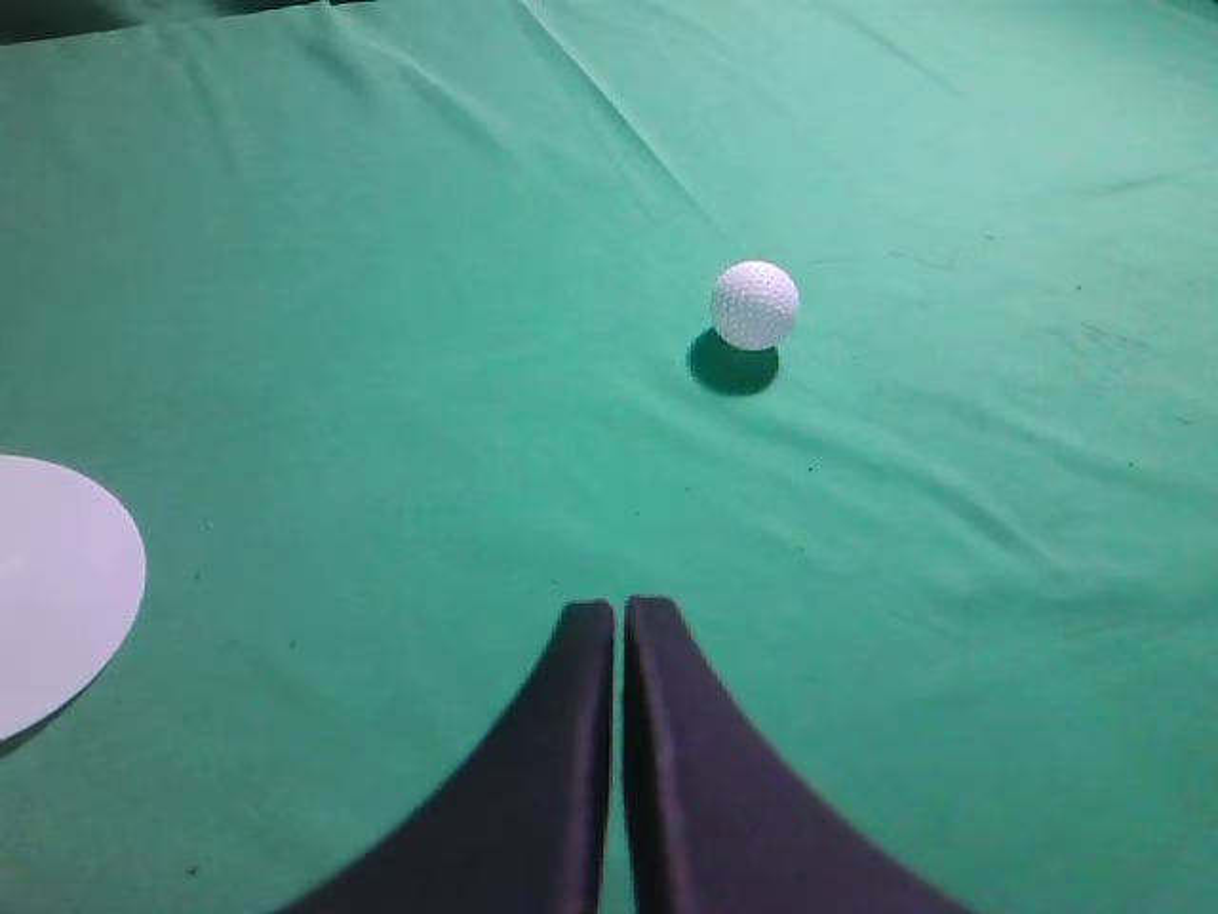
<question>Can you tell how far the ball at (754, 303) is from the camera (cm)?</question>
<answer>The depth is 40.7 cm.</answer>
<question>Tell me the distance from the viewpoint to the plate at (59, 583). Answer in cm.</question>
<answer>32.0 cm from the camera.</answer>
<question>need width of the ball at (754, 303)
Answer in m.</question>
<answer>It's about 0.039 m across.</answer>
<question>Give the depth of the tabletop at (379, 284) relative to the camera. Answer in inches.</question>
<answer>Around 17.6 in.</answer>
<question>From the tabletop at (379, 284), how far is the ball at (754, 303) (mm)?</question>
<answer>Estimated: 177 mm.</answer>
